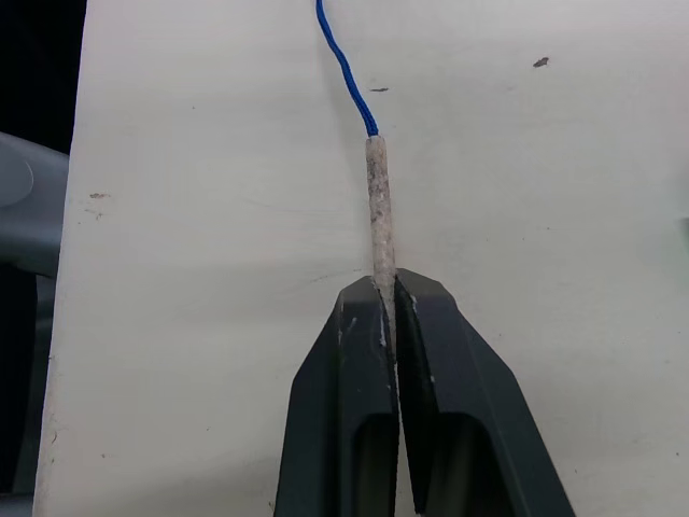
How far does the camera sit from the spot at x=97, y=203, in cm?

About 12.4 cm from the camera.

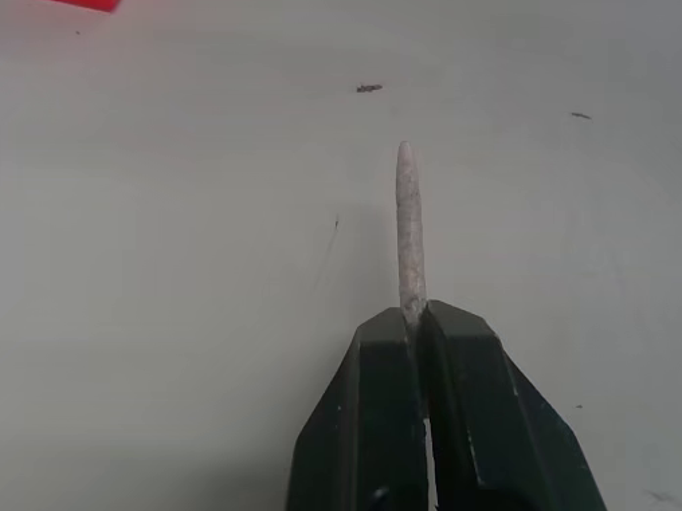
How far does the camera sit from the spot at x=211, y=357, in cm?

About 10.7 cm from the camera.

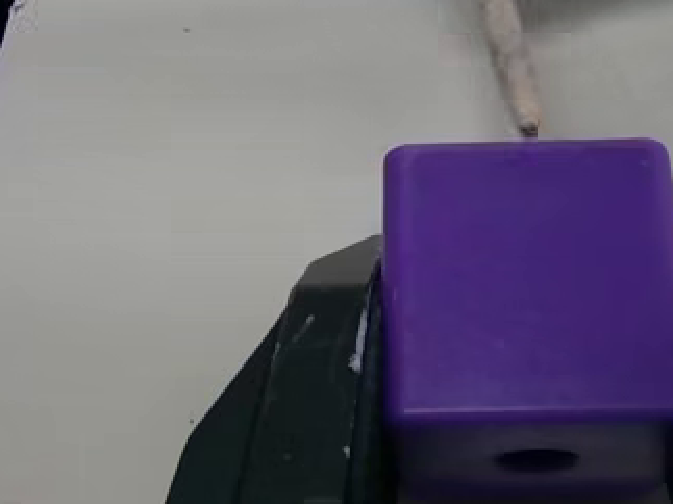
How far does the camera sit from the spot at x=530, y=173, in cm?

About 7.9 cm from the camera.

